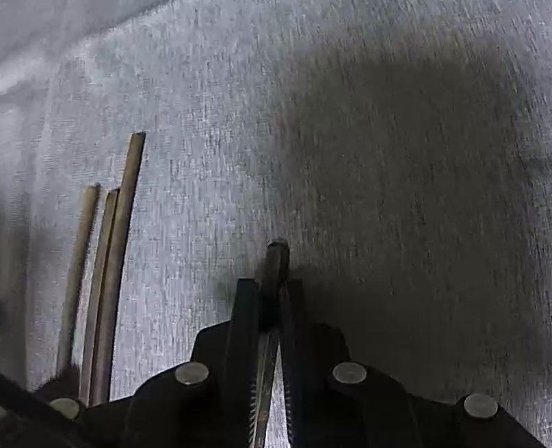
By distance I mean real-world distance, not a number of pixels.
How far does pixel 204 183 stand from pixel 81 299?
0.074 meters

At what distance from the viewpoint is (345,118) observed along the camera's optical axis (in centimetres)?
13.6

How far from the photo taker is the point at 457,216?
11.7 centimetres

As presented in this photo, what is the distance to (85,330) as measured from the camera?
0.159 m

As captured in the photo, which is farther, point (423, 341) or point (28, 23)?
point (28, 23)

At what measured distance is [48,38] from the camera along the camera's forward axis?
0.221 metres

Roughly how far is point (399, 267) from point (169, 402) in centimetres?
7.7

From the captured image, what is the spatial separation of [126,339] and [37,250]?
0.233 ft

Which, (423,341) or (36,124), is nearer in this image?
(423,341)

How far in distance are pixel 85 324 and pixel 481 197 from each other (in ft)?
0.512

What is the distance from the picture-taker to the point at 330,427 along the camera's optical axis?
2.84 inches

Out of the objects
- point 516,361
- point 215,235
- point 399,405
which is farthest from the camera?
point 215,235

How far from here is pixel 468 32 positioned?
12.5 centimetres

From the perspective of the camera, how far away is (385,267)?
12.3cm

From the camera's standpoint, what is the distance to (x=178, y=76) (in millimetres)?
168

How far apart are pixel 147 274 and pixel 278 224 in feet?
0.181

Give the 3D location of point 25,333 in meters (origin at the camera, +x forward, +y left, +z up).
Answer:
(0.174, 0.120, -0.056)

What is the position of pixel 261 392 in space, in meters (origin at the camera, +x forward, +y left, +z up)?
(0.125, 0.004, -0.053)

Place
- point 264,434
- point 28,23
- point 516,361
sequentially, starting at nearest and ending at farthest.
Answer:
point 516,361 < point 264,434 < point 28,23

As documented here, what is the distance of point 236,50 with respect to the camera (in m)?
0.160

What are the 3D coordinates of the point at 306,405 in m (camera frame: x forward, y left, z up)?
(0.077, -0.006, -0.036)

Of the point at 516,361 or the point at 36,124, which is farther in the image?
the point at 36,124
